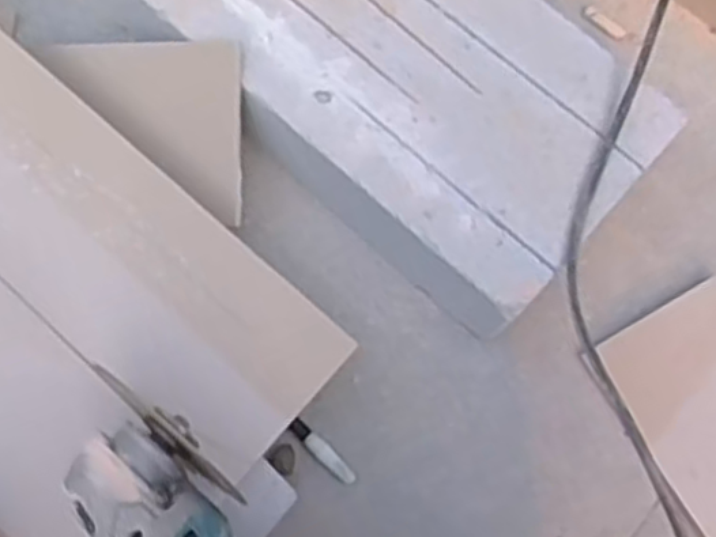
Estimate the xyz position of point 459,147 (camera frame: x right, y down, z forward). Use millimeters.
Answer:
(64, -79, 576)

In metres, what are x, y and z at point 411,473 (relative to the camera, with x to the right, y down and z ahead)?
(0.033, 0.130, 0.588)

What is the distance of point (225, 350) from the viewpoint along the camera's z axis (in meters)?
0.52

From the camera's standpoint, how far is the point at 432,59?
59.4 centimetres

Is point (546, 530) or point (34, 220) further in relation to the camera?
point (546, 530)

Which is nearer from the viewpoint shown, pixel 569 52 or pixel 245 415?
pixel 245 415

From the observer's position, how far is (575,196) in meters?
0.57

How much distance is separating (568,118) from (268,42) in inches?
8.00

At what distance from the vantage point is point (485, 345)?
61.2cm

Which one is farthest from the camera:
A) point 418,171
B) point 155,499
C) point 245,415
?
point 418,171

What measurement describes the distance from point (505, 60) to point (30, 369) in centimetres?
36.0

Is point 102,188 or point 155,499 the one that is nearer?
point 155,499

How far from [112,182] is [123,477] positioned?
0.638ft

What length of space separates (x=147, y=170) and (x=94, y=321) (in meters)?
0.10

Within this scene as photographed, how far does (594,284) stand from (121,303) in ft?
1.06

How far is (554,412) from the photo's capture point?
0.61 meters

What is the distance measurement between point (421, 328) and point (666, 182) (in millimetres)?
209

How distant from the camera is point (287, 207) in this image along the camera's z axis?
62.3cm

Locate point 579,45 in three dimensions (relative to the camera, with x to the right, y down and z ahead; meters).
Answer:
(0.149, -0.152, 0.606)

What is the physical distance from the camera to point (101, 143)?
21.30 inches

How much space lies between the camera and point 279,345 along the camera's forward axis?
0.53 metres

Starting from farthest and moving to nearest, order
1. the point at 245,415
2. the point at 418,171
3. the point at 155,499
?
the point at 418,171, the point at 245,415, the point at 155,499

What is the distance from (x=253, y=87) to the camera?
57.4 cm
